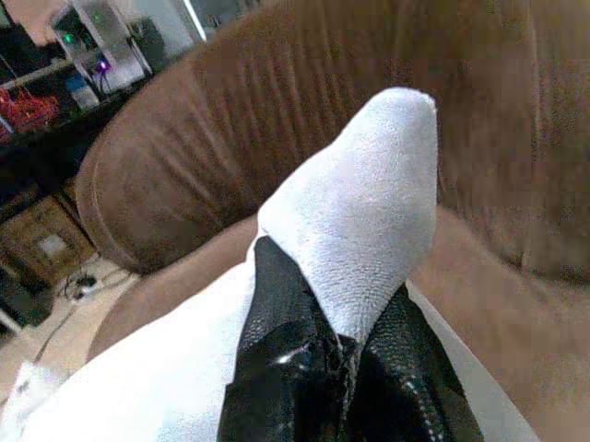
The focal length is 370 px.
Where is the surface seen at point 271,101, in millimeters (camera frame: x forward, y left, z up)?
(680, 44, 212)

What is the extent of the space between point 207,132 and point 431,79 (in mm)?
436

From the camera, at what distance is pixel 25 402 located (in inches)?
22.28

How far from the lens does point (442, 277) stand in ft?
1.409

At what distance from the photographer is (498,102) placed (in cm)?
36.3

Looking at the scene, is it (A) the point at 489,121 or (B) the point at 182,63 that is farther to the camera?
(B) the point at 182,63

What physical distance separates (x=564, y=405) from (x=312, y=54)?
56.8 centimetres

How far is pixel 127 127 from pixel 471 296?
658 mm

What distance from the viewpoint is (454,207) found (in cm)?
50.0

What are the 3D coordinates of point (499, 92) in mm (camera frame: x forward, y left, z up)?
(360, -198, 122)

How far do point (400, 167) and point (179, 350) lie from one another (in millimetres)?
78

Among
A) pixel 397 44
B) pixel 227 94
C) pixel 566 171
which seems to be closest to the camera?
pixel 566 171

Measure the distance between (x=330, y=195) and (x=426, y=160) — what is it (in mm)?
22

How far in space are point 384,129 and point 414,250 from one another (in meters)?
0.025

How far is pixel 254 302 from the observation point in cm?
6.9

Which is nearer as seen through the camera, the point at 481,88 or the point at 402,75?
the point at 481,88

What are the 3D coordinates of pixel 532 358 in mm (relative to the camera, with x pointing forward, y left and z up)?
(331, -211, -125)

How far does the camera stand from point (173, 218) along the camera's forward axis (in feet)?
2.410

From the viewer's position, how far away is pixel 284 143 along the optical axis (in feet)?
2.267

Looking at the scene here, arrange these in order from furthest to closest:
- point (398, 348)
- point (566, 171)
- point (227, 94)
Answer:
point (227, 94) > point (566, 171) > point (398, 348)

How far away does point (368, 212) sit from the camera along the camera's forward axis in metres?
0.069

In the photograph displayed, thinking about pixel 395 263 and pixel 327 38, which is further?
pixel 327 38

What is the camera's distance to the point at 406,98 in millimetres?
76
